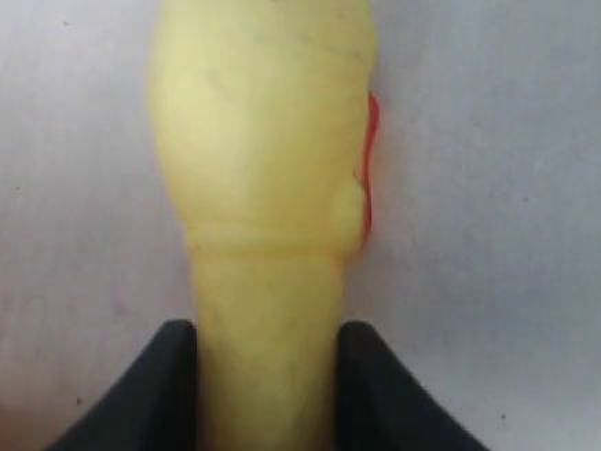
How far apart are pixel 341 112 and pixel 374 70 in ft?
0.166

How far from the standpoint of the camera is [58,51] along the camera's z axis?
7.07 inches

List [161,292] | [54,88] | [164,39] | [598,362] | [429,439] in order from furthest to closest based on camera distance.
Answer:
[54,88]
[161,292]
[598,362]
[164,39]
[429,439]

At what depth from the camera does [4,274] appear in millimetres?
171

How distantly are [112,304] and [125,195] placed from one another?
0.027m

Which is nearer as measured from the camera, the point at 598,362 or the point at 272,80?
the point at 272,80

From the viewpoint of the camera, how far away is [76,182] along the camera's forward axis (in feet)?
0.558

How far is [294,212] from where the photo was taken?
10.2 cm

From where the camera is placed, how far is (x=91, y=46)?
0.580ft

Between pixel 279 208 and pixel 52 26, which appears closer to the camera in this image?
pixel 279 208

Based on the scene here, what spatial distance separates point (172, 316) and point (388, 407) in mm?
78

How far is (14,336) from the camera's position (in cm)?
16.7

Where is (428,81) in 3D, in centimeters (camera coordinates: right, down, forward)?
(2.8, -3.1, 14.9)

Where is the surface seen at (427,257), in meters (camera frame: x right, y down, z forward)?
(0.026, 0.007, 0.142)

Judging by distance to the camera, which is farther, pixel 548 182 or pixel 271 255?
pixel 548 182

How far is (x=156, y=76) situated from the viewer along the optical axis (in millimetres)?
106

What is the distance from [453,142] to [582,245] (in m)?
0.032

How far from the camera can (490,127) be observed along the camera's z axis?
0.143m

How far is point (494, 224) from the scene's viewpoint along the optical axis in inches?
5.48

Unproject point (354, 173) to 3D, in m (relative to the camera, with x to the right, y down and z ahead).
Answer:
(0.009, -0.009, 0.112)

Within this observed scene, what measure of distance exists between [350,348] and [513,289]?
4.6 cm

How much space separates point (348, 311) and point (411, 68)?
0.055 metres

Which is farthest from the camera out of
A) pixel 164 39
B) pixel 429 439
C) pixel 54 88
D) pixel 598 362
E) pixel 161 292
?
pixel 54 88
